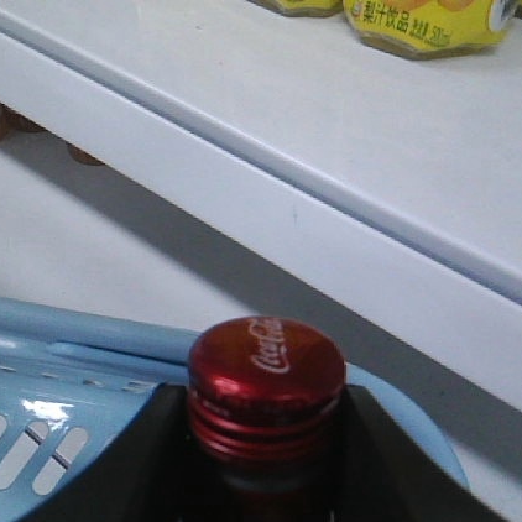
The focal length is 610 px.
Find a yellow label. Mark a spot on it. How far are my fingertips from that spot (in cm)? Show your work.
Where the fingertips would meet: at (266, 428), depth ≈ 12.0 cm
Yellow label: at (421, 25), depth ≈ 24.4 cm
Forward = object depth − fingertip depth = 24.4 − 12.0 = 12.4 cm
Right of the fingertips ≈ 6.1 cm
Down from the fingertips ≈ -13.0 cm
Straight-line distance = √(forward² + right² + down²) = √(12.4² + 6.1² + (-13.0)²) = 19.0 cm
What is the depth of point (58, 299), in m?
0.555
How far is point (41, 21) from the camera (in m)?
0.266
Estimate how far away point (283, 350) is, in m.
0.107
